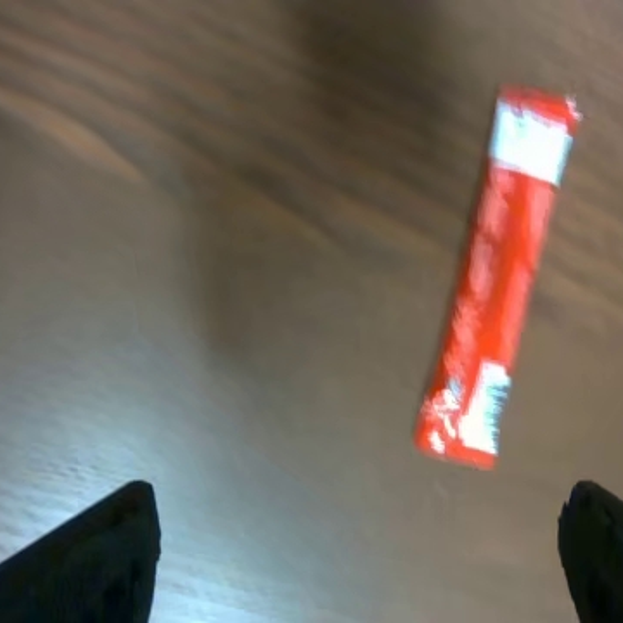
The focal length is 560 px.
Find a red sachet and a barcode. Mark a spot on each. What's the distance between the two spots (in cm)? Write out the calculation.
Red sachet: at (537, 118), depth ≈ 24.5 cm
Barcode: at (480, 424), depth ≈ 24.0 cm
Offset in the image plane ≈ 13.5 cm
Depth offset = 24.5 - 24.0 = 0.5 cm
Total distance = sqrt(offset in the image plane^2 + depth offset^2) = sqrt(13.5^2 + 0.5^2) = 13.5 cm
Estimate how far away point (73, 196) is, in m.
0.20
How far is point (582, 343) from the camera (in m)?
0.25
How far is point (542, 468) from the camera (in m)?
0.25
